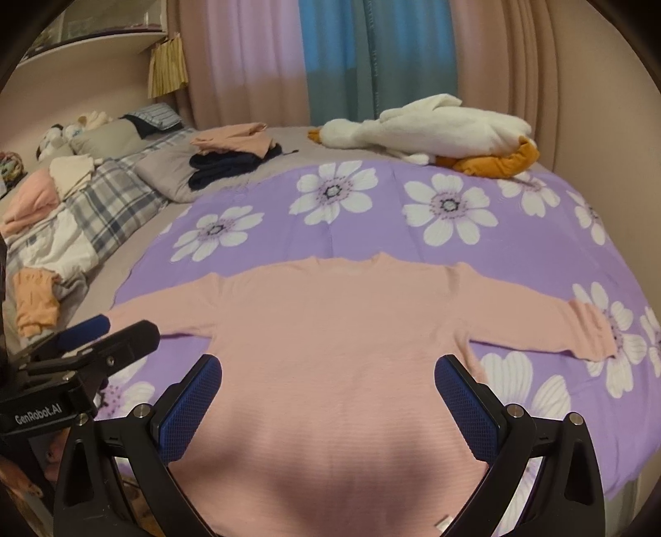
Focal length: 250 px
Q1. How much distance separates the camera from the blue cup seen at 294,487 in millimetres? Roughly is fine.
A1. I can't see the blue cup here.

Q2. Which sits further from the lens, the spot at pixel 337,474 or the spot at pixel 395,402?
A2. The spot at pixel 395,402 is the farther one.

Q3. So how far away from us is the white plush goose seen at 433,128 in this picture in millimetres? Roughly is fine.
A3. Looks like 563 mm.

